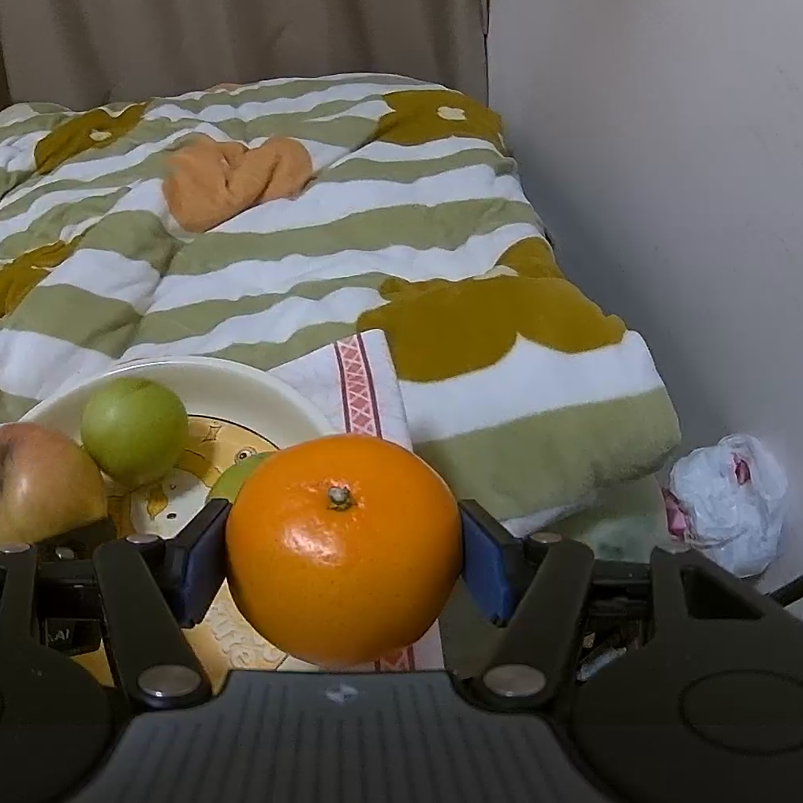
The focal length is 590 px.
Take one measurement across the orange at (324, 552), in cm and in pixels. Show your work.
Actual size ~ 4.9 cm
Opposite edges: (229, 560), (460, 541)
Size in pixels = sqrt((460 - 229)**2 + (560 - 541)**2) = 232 px
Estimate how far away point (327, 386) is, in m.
0.340
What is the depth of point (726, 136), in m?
0.499
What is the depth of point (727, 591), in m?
0.070
